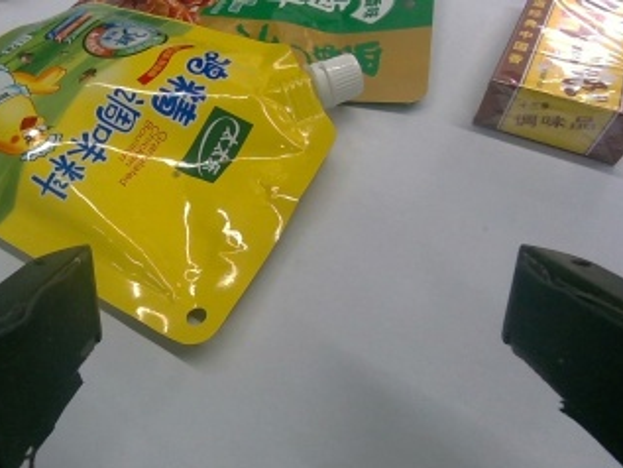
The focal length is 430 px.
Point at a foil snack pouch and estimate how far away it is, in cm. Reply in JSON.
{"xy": [126, 132], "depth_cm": 18.2}
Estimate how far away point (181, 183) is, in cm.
17.1
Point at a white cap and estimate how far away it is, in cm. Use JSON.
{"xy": [335, 73], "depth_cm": 19.2}
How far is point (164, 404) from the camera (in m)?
0.133
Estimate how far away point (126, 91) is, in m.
0.189
